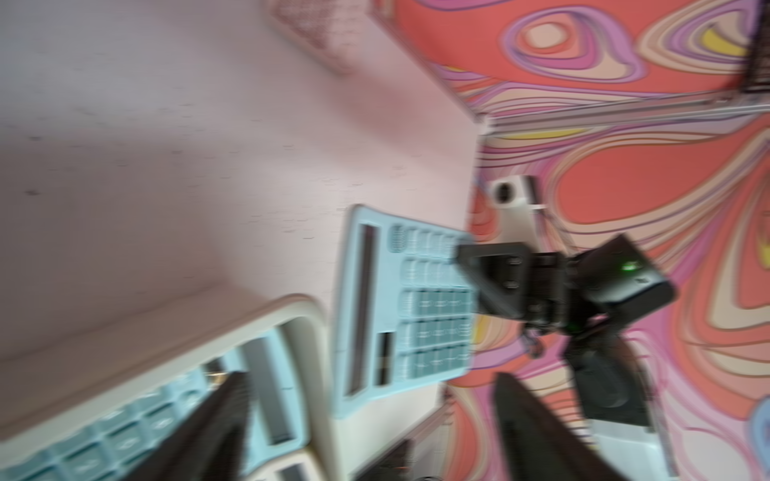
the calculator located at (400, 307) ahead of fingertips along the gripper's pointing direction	9.3 centimeters
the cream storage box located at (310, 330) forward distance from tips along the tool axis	8.9 centimeters
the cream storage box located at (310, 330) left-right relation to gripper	left
